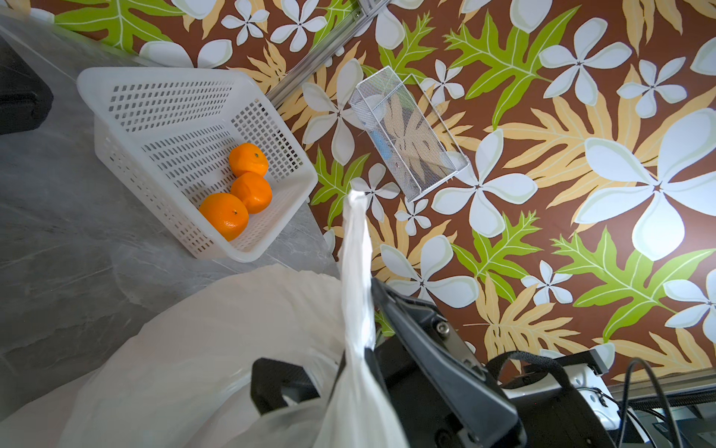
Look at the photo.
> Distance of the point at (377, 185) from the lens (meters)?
0.704
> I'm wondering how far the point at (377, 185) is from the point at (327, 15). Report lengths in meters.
0.409
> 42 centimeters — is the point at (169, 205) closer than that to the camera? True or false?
True.
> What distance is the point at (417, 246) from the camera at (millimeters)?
683
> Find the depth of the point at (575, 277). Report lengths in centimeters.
55.3
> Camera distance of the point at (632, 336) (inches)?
20.9
